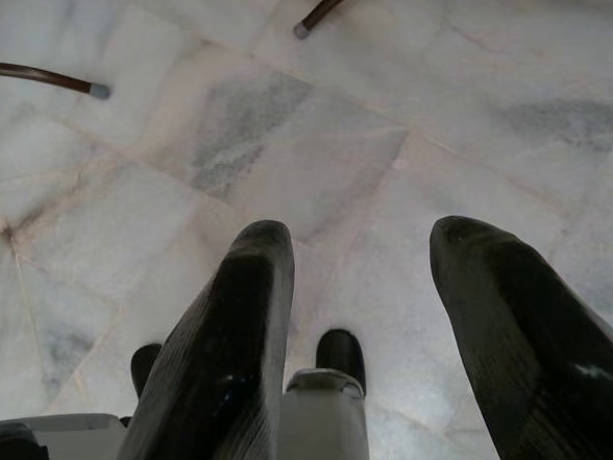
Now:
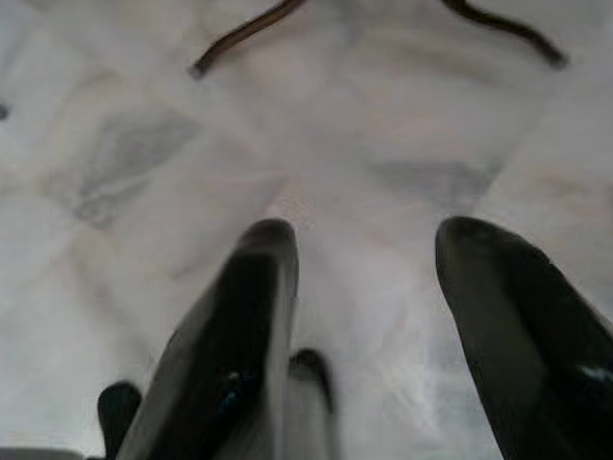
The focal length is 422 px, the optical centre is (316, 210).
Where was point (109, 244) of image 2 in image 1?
[234, 211]
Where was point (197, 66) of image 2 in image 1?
[301, 27]
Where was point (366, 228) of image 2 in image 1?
[503, 175]
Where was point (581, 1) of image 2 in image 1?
out of view
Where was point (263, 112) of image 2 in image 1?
[372, 67]
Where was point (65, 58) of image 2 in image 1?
[160, 32]
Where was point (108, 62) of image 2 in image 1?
[205, 31]
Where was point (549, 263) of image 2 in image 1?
on the gripper
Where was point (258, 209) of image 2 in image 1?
[382, 164]
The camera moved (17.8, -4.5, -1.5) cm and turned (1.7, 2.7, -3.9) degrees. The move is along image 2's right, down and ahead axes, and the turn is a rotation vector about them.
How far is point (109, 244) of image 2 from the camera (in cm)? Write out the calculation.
Same point in image 1: (234, 211)
Lens distortion: small
With the camera's turn undone = (234, 211) rotated by (-1.7, -2.7, 3.9) degrees = (213, 217)
Shift in x = 213 - 109 = 104 px
Pixels from centre = 213 - 316 = -103 px
Depth = (focal length · move right - pixels from centre · move ahead) / shift = (422 · 17.8 - (-103) · (-1.5)) / 104 = (7511.6 - 154.5) / 104 = 7357.1 / 104 = 70.7 cm
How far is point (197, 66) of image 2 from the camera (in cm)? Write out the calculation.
Same point in image 1: (301, 27)
Lens distortion: small
With the camera's turn undone = (301, 27) rotated by (-1.7, -2.7, 3.9) degrees = (293, 40)
Shift in x = 293 - 197 = 96 px
Pixels from centre = 293 - 316 = -23 px
Depth = (focal length · move right - pixels from centre · move ahead) / shift = (422 · 17.8 - (-23) · (-1.5)) / 96 = (7511.6 - 34.5) / 96 = 7477.1 / 96 = 77.9 cm
